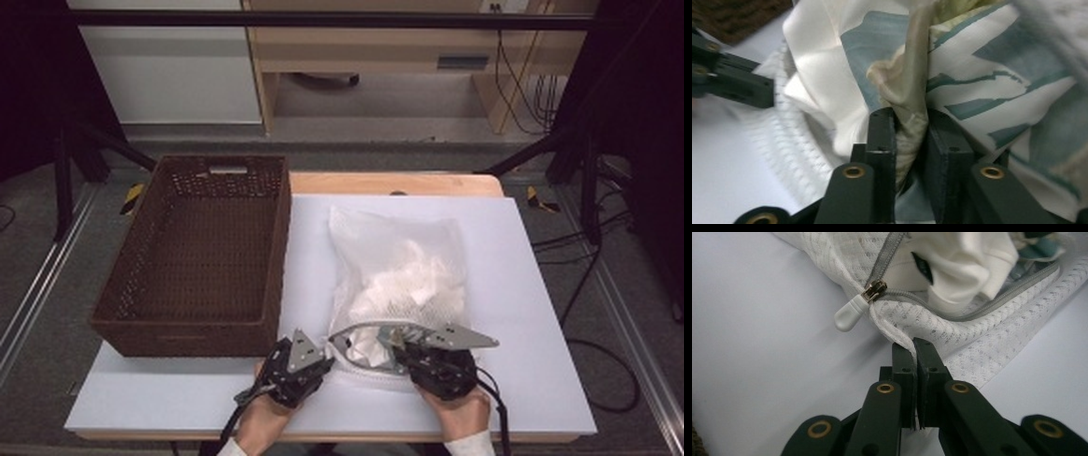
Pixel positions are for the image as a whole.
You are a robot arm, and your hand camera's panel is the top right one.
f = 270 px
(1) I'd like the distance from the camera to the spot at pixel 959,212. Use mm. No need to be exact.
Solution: The camera is 76mm from the spot at pixel 959,212.
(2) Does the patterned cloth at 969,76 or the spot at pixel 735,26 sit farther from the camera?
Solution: I'd go with the spot at pixel 735,26.
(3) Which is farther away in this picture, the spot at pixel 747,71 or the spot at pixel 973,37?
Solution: The spot at pixel 747,71, it's more distant.
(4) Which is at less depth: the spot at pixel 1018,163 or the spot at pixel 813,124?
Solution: That would be the spot at pixel 1018,163.
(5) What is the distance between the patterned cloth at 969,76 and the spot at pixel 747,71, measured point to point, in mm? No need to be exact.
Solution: It comes to 155mm.
